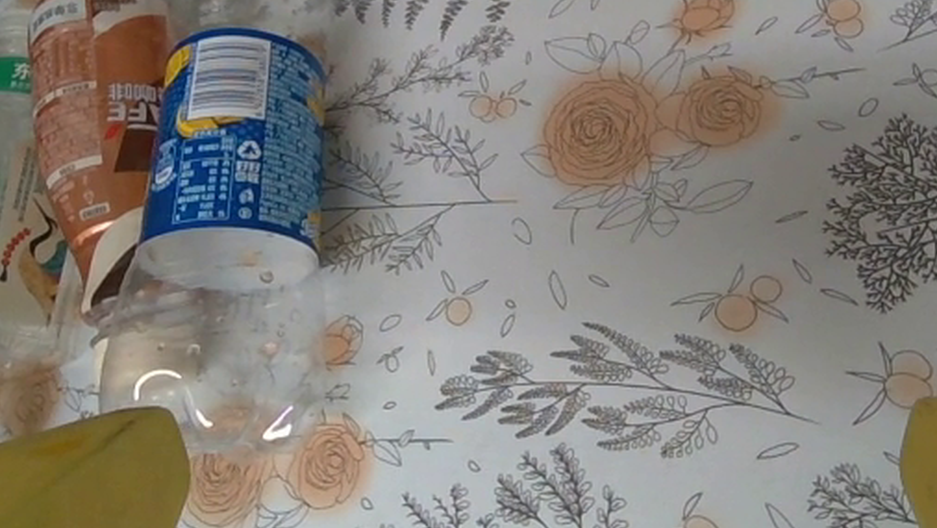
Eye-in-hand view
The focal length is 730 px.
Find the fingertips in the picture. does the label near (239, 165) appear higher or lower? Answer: The label near (239, 165) is higher in the picture.
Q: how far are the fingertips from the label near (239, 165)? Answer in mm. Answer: Looks like 170 millimeters.
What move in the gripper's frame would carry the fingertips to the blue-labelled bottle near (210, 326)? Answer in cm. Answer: Go 11.4 centimeters to the left, 8.8 centimeters down and 13.6 centimeters forward.
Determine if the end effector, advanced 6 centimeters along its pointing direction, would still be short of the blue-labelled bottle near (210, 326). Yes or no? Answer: yes
